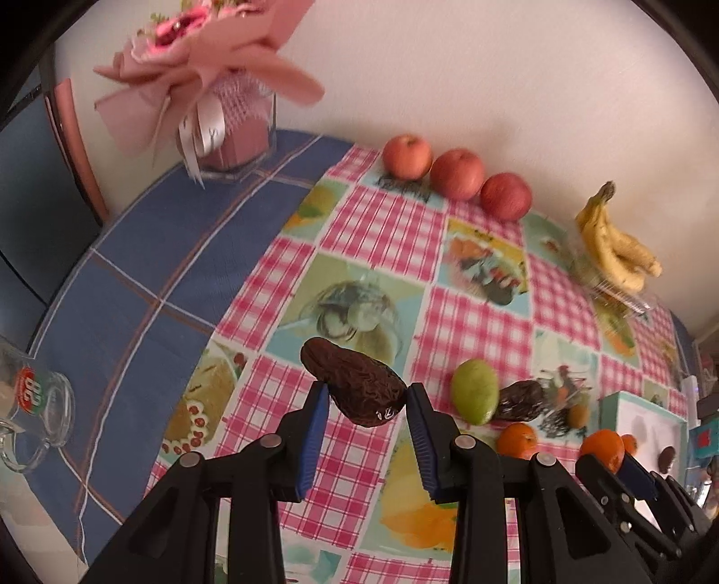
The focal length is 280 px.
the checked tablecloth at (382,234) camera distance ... 29.4cm
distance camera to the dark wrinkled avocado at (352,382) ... 12.0cm
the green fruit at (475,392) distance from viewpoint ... 19.1cm
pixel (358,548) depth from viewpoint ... 15.0cm
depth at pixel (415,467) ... 18.7cm
